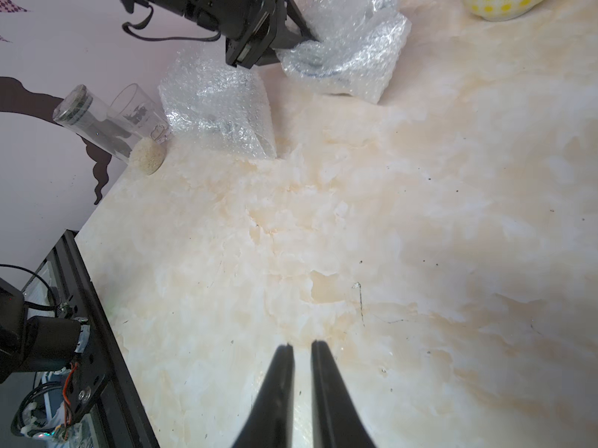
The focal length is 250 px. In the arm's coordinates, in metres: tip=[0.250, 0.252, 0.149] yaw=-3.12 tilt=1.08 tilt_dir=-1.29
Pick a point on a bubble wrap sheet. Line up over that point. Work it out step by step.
Bubble wrap sheet: pixel (214, 98)
Going straight down, the gripper lands at: (379, 373)
Offset right in the picture ≈ -0.158 m
Offset up in the picture ≈ 0.305 m
Picture right, in the arm's axes = (cos(yaw), sin(yaw)) = (cos(-3.12), sin(-3.12)) = (-1.000, -0.022)
Picture up, in the arm's axes = (-sin(yaw), cos(yaw)) = (0.022, -1.000)
Move = offset right × picture right + offset up × picture up = -0.158 × (-1.000, -0.022) + 0.305 × (0.022, -1.000) = (0.165, -0.302) m
New position = tip + move = (0.250, 0.252) + (0.165, -0.302) = (0.415, -0.050) m
Distance to move = √(0.165² + (-0.302)²) = 0.344 m
Lined up to begin with (within 0.02 m)? 0.344 ≥ 0.02, so no
